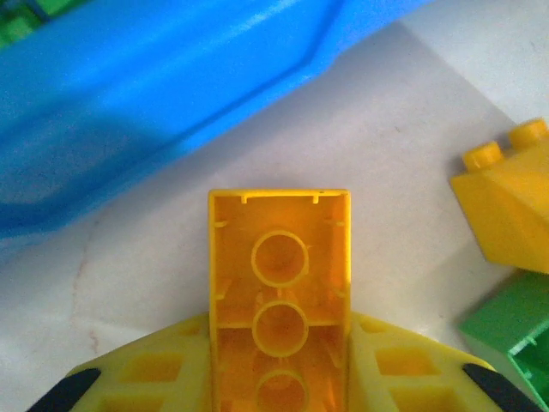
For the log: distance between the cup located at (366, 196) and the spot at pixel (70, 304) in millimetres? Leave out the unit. no cup in this image
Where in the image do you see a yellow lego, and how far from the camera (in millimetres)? (280, 283), 75 mm
